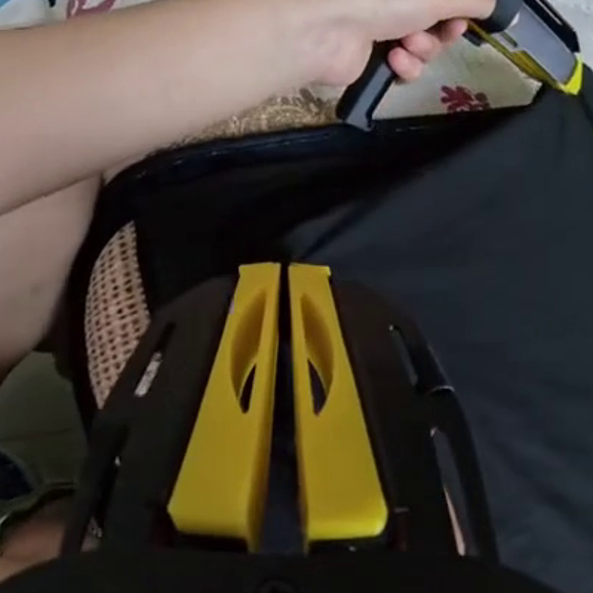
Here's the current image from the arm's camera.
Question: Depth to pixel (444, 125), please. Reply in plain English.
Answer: Pixel (444, 125) lies at roughly 0.293 metres from the camera.

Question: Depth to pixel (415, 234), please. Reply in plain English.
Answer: Pixel (415, 234) lies at roughly 0.252 metres from the camera.

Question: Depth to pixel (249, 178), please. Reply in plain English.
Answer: Pixel (249, 178) lies at roughly 0.273 metres from the camera.

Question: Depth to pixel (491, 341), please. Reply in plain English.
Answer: Pixel (491, 341) lies at roughly 0.236 metres from the camera.

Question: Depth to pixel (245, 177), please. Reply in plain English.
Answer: Pixel (245, 177) lies at roughly 0.273 metres from the camera.

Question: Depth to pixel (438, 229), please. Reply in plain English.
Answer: Pixel (438, 229) lies at roughly 0.255 metres from the camera.

